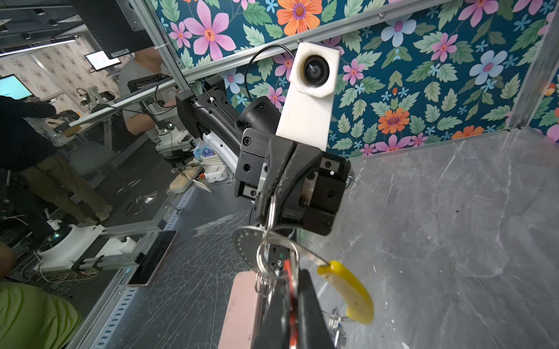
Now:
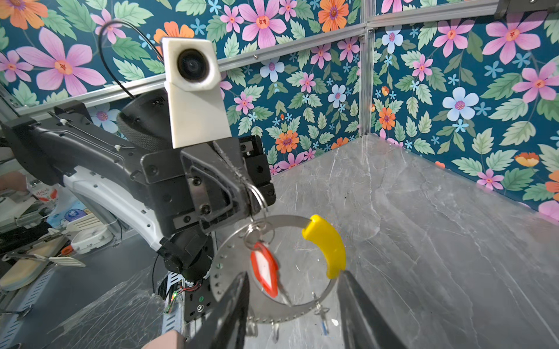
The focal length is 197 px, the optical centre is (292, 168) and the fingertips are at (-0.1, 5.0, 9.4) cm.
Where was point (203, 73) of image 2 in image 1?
[323, 78]
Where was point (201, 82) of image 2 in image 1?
[318, 88]
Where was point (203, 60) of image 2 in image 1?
[324, 66]
